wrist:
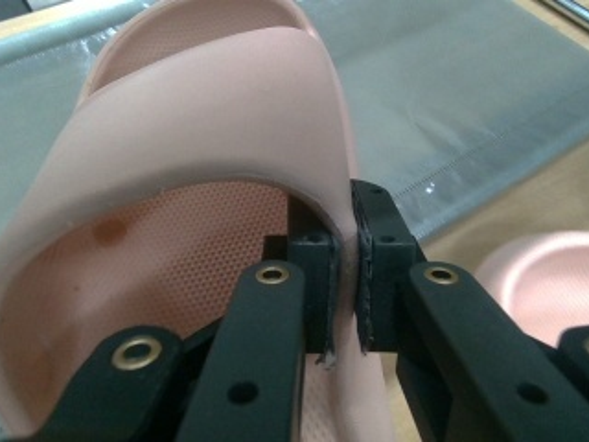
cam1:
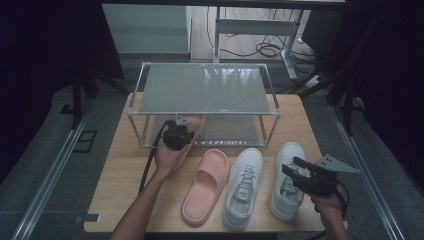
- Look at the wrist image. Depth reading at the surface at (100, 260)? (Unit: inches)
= 5.4
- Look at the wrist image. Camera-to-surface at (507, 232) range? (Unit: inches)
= 7.9
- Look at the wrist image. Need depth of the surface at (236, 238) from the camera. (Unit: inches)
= 5.7
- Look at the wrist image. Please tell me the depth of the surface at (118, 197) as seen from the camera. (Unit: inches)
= 3.4
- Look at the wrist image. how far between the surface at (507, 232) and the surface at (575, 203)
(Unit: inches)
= 1.8
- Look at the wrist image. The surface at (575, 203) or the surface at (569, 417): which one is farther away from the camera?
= surface at (575, 203)
